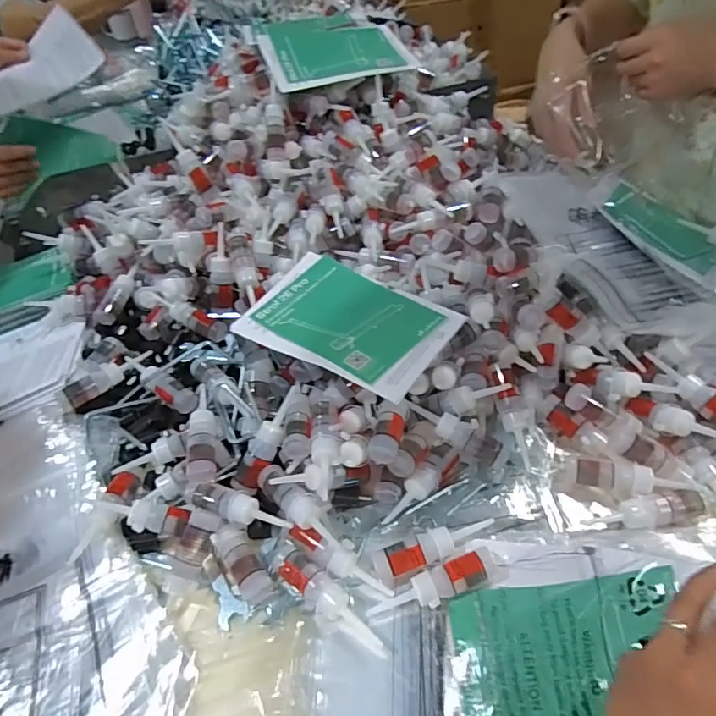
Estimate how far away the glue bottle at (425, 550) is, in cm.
43.5
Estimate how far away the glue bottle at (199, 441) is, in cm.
49.3
